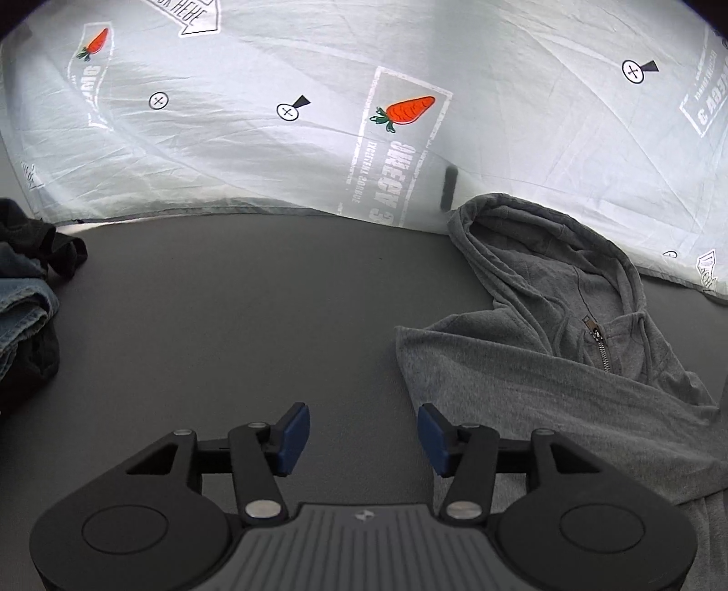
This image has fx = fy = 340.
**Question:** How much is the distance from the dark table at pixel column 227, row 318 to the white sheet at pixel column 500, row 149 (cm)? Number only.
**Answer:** 34.4

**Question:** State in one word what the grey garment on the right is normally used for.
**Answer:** Wearing

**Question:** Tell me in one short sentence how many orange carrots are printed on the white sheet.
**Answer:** There are two orange carrots.

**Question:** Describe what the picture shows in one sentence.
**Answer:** A robot gripper is over a dark grey surface with a folded grey zip garment on the right, some dark and denim fabric at the left edge, and a white printed sheet across the back.

